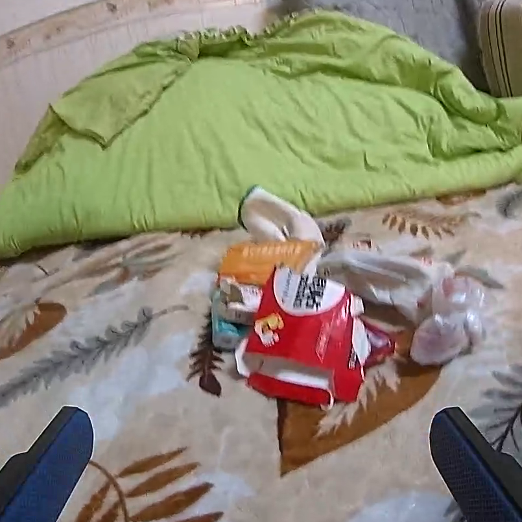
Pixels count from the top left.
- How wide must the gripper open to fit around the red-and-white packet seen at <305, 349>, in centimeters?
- Around 8 centimeters.
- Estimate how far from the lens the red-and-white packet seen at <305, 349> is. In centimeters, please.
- Around 26 centimeters.
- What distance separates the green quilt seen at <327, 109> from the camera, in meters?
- Around 0.72 meters.
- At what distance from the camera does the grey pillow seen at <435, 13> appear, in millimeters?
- Around 810 millimeters.
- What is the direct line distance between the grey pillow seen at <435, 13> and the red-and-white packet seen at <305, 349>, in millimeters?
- Around 1068 millimeters.
